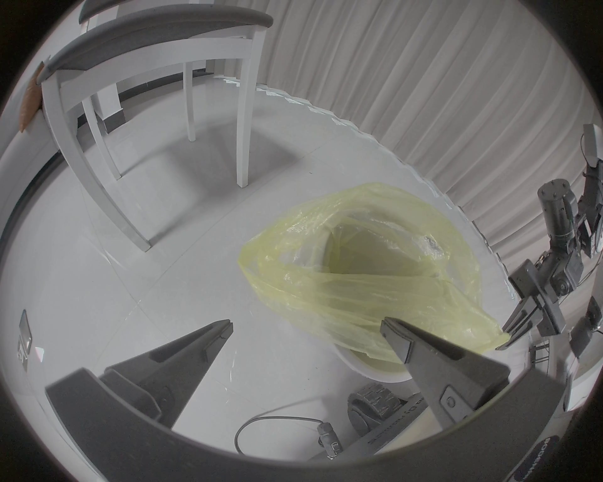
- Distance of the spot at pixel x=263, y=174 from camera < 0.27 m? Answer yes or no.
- no
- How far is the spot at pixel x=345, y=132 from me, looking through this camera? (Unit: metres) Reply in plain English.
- The estimated depth of the spot at pixel x=345, y=132 from the camera is 0.972 m.
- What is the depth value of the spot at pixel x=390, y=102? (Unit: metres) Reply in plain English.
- The spot at pixel x=390, y=102 has a depth from the camera of 0.812 m.
